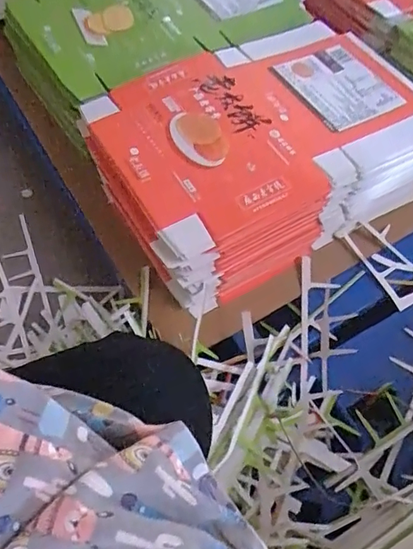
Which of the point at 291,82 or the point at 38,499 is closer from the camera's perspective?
the point at 38,499

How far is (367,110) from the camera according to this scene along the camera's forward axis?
0.673 metres

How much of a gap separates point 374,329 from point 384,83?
0.364 metres

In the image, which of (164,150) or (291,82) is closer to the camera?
(164,150)

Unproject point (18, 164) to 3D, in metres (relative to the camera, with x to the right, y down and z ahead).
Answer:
(-0.379, -0.223, 0.969)

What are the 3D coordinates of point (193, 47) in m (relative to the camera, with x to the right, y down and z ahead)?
(-0.021, -0.374, 0.783)

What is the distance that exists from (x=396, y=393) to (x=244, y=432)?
0.738 ft

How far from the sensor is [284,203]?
1.930ft

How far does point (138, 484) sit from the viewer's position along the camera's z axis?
0.819 feet

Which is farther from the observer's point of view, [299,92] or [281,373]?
[299,92]

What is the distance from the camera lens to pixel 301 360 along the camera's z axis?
26.07 inches

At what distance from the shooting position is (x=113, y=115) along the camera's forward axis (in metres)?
0.685

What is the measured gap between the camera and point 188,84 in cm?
66.8

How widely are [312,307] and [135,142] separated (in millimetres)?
338

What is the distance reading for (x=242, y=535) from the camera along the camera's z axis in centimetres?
25.4

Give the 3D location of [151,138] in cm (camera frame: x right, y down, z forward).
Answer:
(-7.1, -17.7, 62.0)

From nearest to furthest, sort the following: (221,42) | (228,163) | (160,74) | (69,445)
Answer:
(69,445) → (228,163) → (160,74) → (221,42)

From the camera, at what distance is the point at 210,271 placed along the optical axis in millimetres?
623

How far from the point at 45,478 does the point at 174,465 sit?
0.067 meters

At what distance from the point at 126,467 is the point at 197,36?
71.7cm

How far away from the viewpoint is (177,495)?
0.832 feet

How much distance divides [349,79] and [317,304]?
0.340m

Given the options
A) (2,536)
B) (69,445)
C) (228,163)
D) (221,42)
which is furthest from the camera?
(221,42)
